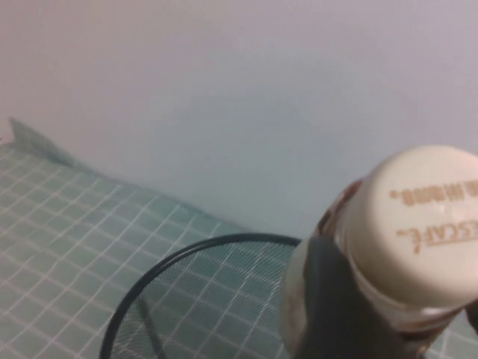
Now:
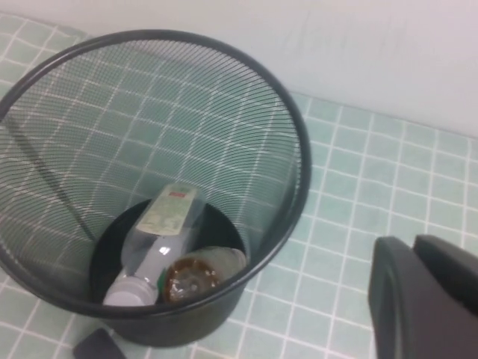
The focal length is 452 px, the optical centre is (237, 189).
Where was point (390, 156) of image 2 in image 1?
out of view
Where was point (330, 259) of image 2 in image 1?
out of view
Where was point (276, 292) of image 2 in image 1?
out of view
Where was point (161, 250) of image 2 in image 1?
out of view
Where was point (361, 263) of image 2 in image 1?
out of view
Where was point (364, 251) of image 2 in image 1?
out of view
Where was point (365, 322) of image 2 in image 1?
out of view
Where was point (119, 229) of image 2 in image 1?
out of view
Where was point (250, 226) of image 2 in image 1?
out of view
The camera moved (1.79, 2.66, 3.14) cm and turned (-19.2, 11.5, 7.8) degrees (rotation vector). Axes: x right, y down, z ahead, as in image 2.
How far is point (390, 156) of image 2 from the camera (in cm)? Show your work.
Same point in image 1: out of view, so can't triangulate
Estimated depth: about 65.6 cm
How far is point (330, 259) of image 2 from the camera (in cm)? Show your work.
Same point in image 1: out of view, so can't triangulate
Estimated depth: about 57.5 cm
